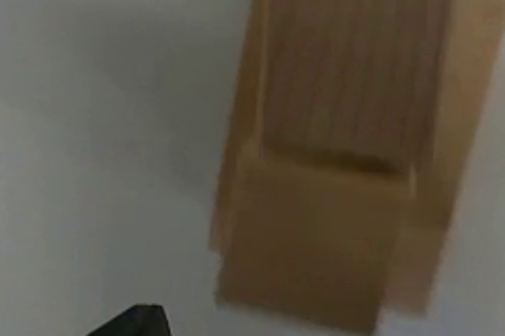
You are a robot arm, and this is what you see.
The span of the tan block seen at (315, 230) from edge to edge is 28 millimeters.
From the lens, the tan block seen at (315, 230) is about 138 millimeters away.
